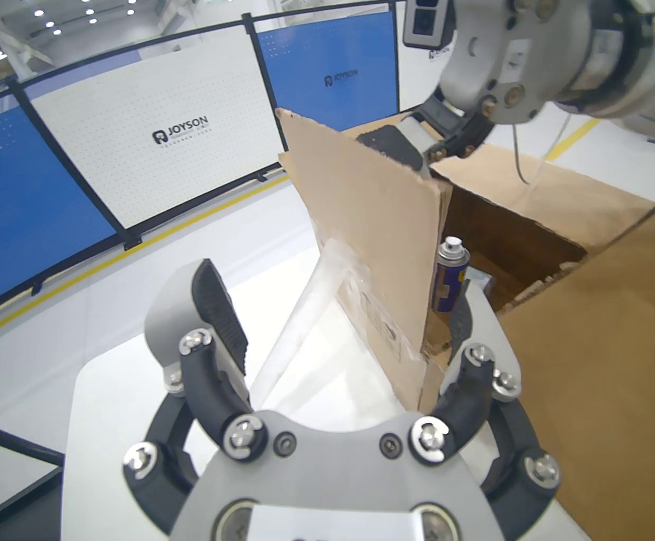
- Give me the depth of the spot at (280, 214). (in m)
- About 1.9 m.
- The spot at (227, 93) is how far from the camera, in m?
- About 1.9 m.
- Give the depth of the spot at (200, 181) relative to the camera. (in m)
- About 2.1 m.
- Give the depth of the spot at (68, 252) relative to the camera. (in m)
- About 1.8 m.
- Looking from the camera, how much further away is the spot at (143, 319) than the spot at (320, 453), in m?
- About 1.3 m.
